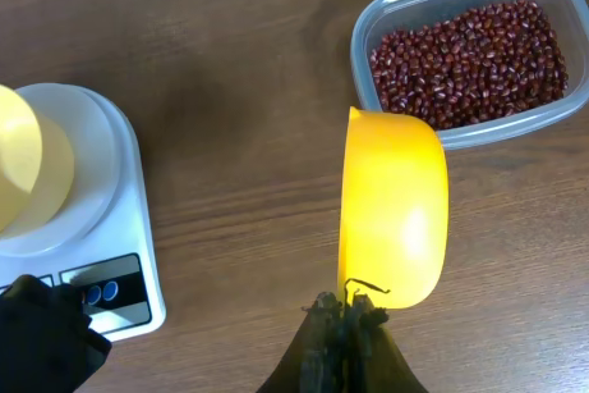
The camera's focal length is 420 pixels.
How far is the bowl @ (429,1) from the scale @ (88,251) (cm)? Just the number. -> 32.5
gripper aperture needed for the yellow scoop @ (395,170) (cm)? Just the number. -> 2.6
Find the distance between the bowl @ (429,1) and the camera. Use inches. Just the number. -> 11.8
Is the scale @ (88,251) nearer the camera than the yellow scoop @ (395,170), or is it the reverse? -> yellow scoop
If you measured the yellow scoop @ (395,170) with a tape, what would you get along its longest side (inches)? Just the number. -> 2.0
